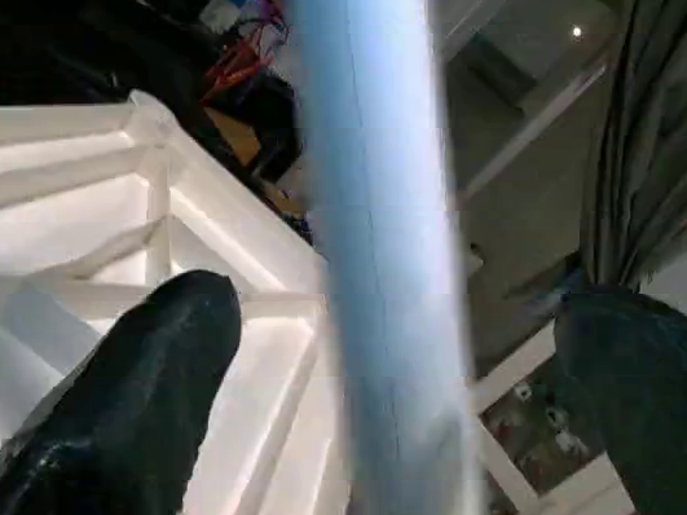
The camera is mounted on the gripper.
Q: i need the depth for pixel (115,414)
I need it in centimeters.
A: 6.5
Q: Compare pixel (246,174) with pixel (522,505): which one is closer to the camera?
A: pixel (246,174)
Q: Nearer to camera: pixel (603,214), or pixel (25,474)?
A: pixel (25,474)
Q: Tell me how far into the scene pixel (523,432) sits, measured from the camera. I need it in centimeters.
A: 122.2
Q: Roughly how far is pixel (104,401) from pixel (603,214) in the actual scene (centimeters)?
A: 167.7
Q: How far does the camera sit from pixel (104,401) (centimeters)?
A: 6.6
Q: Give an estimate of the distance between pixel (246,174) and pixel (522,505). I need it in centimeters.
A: 96.5
